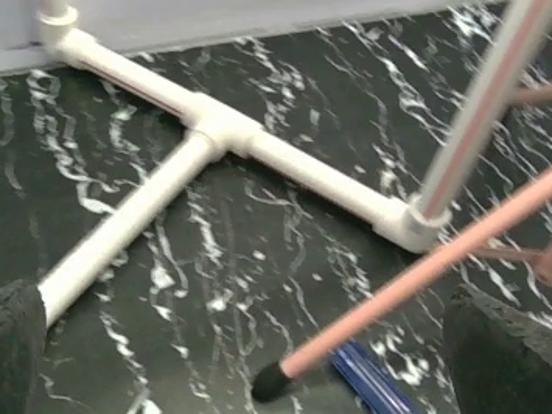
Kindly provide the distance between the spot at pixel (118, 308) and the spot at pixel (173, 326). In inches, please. 1.7 in
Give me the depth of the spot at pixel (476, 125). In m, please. 0.447 m
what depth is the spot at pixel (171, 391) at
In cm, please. 46.1 cm
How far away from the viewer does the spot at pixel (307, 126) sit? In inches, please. 25.1 in
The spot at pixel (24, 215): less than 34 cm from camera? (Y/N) N
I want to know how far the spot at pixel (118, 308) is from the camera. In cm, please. 49.2 cm
